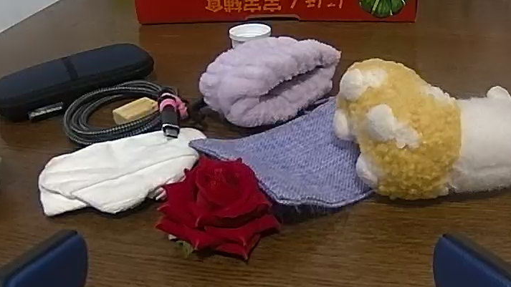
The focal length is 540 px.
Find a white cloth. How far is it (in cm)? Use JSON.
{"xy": [111, 176], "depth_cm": 31.0}
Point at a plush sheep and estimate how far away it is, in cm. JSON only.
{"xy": [426, 144], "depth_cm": 26.0}
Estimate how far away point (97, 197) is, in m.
0.291
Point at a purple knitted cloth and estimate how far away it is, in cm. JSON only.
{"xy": [302, 167], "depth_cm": 32.7}
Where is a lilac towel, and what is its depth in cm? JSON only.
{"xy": [262, 82], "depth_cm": 35.5}
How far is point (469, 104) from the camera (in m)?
0.282
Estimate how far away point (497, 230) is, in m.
0.262
